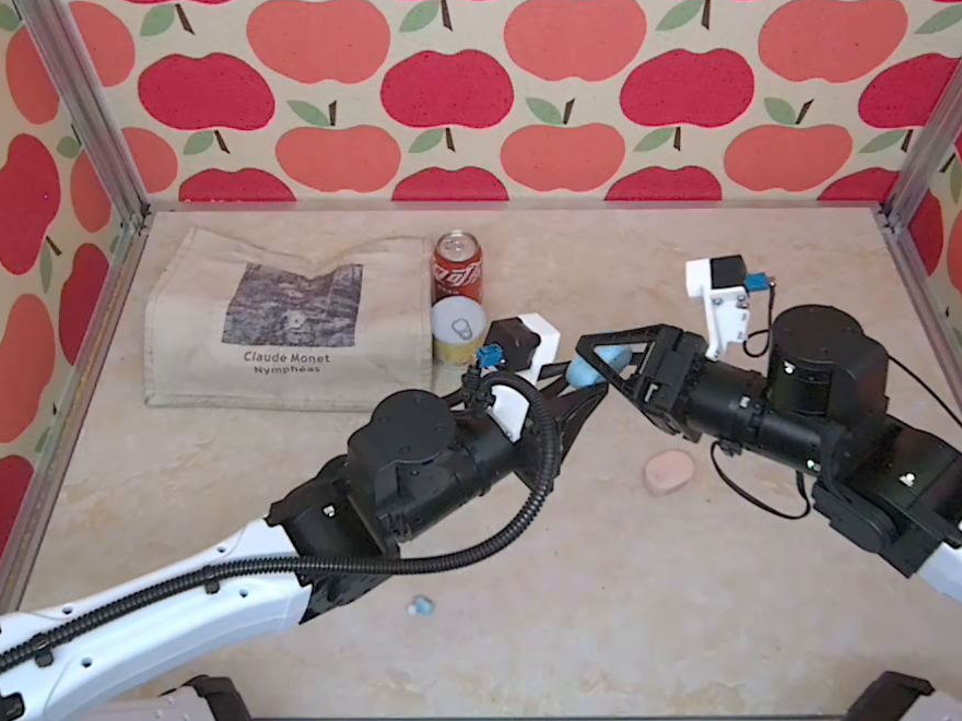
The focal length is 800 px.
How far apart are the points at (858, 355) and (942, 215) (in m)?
0.82
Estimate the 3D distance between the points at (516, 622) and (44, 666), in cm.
52.0
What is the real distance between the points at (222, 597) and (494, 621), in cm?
42.2
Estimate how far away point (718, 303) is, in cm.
64.3
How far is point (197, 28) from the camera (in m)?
1.06
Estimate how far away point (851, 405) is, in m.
0.50
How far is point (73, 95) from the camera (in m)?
1.09
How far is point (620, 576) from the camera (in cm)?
87.7
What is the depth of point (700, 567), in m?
0.89
